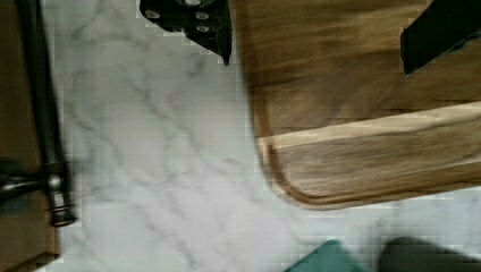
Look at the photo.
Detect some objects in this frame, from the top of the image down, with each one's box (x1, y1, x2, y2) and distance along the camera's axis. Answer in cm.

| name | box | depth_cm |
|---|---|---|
| wooden cutting board | [231, 0, 481, 210] | 38.0 |
| brown wooden drawer | [0, 192, 59, 272] | 33.5 |

